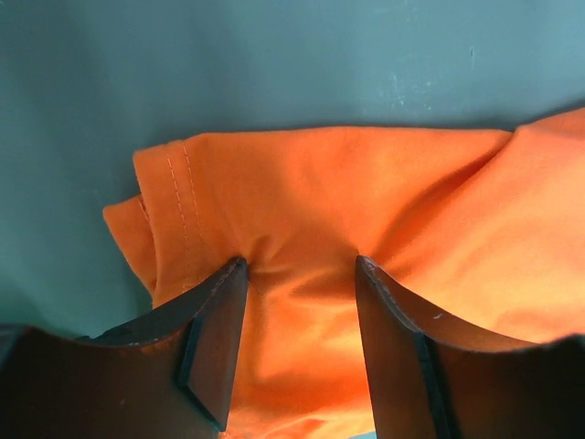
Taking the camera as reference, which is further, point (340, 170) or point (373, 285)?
point (340, 170)

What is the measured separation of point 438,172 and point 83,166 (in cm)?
13.0

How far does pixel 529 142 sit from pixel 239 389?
0.546ft

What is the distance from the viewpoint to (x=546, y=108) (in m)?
0.14

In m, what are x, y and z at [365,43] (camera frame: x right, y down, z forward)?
(0.023, -0.061, 0.122)

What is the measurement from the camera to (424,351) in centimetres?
6.6

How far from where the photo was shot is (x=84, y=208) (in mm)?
131

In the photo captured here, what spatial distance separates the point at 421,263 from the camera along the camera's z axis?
0.487 ft

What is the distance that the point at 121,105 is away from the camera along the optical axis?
0.389 ft

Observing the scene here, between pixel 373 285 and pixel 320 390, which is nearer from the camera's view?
pixel 373 285

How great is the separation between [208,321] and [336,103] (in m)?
0.09

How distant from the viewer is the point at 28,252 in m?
0.14

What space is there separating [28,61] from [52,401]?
113mm

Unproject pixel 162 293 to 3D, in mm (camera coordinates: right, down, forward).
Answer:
(-53, 29, 141)

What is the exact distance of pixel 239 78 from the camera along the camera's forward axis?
12.1cm

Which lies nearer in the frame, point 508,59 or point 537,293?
point 508,59

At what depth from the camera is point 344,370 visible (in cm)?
17.8

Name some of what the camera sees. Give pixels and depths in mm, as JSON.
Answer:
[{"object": "orange shirt", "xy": [366, 201], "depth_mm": 138}]
